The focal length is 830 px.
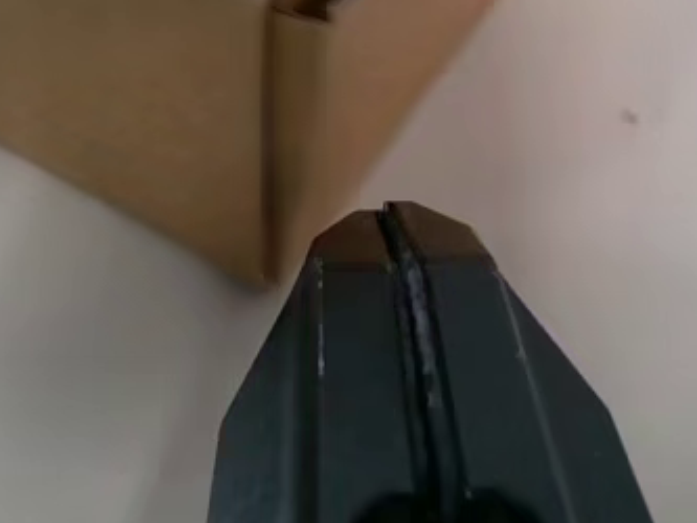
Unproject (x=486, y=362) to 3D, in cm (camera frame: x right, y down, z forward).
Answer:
(1.1, 0.8, 6.5)

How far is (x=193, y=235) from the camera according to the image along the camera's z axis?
0.392ft

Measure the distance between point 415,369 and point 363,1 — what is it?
39 mm

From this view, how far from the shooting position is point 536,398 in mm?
63

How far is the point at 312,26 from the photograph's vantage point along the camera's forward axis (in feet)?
0.248

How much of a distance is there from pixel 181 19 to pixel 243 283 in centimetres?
5.1

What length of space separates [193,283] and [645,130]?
0.291ft

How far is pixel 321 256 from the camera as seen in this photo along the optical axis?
0.251 feet

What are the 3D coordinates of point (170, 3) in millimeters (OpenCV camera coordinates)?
(-18, -26, 80)

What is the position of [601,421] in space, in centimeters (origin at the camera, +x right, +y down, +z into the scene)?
(1.9, 1.2, 6.4)

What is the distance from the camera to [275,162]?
0.310 ft

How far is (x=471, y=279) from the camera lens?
0.072m

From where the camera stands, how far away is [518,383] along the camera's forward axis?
0.064m

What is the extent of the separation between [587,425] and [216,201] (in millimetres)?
59

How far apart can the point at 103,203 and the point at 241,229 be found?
0.031 metres

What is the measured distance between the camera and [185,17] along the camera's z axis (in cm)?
8.1

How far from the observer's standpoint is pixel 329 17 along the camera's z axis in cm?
7.7
